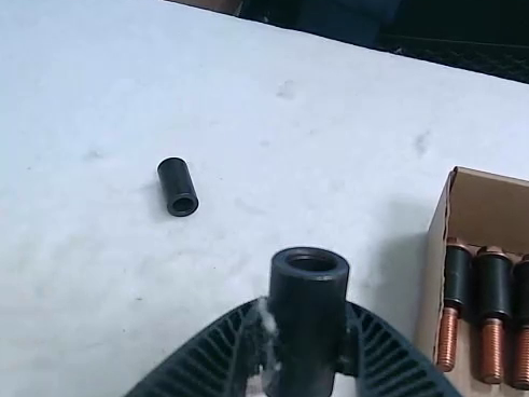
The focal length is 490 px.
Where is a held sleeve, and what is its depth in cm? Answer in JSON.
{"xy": [309, 282], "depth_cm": 12.0}
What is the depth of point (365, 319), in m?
0.126
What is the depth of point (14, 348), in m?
0.219
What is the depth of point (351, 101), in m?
0.373
